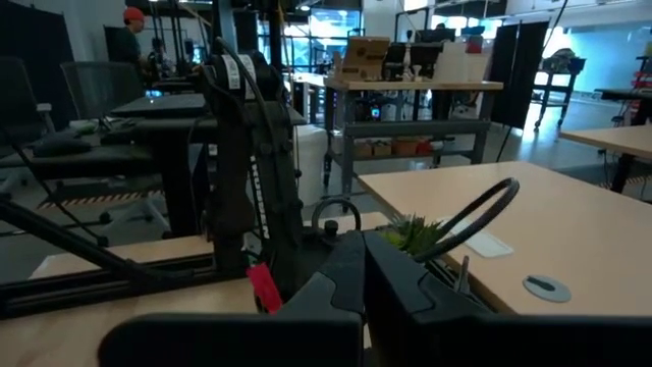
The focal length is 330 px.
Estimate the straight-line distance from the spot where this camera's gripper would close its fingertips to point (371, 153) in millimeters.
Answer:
2475

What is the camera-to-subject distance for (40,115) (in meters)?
2.900

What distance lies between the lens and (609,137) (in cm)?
136.2

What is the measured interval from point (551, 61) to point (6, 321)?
6.135 meters

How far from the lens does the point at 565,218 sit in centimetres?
84.0

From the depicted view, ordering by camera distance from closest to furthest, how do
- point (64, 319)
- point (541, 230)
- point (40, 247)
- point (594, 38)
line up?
point (64, 319) → point (541, 230) → point (40, 247) → point (594, 38)

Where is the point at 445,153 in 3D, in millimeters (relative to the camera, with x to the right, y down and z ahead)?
(944, -251, 2686)

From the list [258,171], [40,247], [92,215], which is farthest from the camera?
[92,215]

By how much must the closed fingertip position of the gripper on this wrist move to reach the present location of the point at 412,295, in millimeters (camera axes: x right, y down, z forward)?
(6, 3, -45)

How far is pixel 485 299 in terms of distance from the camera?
1.912ft

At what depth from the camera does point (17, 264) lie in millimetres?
1856

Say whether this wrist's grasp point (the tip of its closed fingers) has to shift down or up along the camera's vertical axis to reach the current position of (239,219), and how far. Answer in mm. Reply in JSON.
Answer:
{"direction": "down", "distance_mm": 40}

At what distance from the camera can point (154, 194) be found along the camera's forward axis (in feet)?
8.311

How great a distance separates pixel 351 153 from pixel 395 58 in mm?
738

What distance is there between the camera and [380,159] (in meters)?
2.546

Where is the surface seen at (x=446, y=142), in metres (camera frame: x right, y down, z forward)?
(1.003, -0.361, 2.830)

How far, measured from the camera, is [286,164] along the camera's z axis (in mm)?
352

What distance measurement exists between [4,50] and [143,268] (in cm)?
384.0

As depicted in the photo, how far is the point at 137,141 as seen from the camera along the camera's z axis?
964mm

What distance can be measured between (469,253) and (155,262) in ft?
2.044

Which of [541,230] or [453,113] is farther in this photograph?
[453,113]

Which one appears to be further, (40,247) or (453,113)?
(453,113)

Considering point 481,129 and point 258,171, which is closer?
point 258,171

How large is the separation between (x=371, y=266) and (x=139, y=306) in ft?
1.913

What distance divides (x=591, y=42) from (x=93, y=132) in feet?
19.585

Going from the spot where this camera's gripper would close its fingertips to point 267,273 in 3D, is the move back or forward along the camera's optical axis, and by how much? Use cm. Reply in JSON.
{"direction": "forward", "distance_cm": 22.5}

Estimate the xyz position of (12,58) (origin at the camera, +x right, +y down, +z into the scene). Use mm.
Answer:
(-2764, -1094, 2858)
